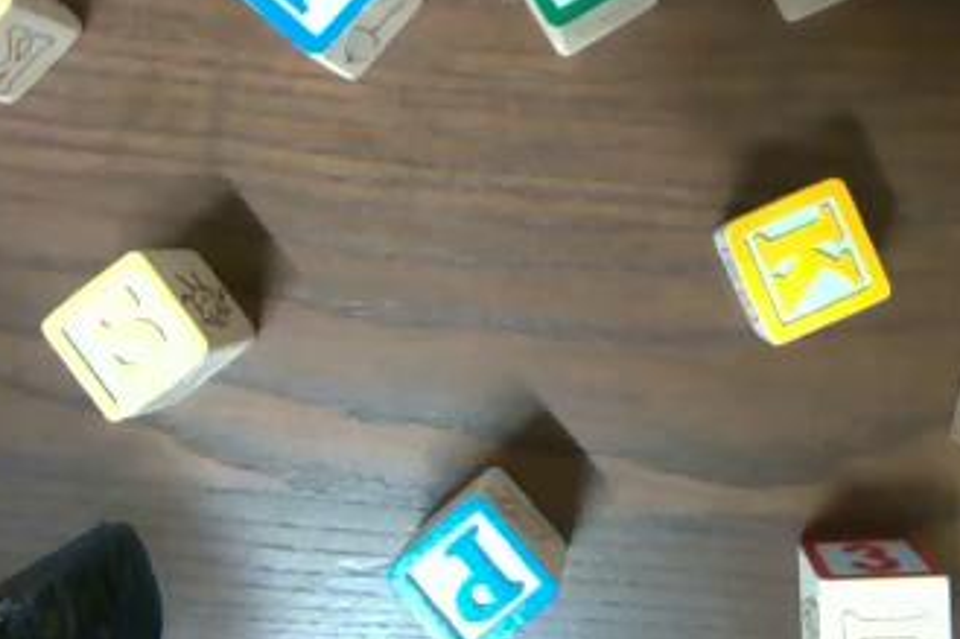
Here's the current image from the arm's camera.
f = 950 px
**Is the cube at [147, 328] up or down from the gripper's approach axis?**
down

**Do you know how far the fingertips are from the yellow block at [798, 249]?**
13 cm

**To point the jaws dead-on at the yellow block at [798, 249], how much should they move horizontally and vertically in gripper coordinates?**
right by 4 cm, then down by 2 cm

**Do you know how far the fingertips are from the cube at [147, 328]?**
16 cm

